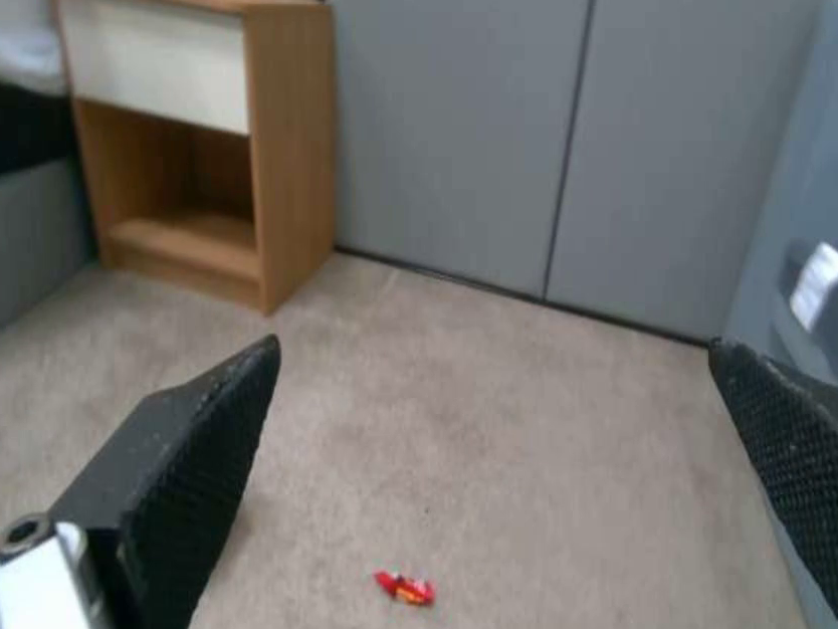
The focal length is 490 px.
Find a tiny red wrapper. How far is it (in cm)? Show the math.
Location: (404, 588)
Endpoints: (376, 581), (435, 597)
Size in pixels = sqrt((435 - 376)^2 + (597 - 581)^2) = 61 px
Actual size: about 7.5 cm
Depth = focal length * actual size / size in pixels = 490 * 7.5 / 61 = 60.2 cm
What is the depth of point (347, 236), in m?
1.302
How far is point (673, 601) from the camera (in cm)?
64.4
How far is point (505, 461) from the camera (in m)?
0.806
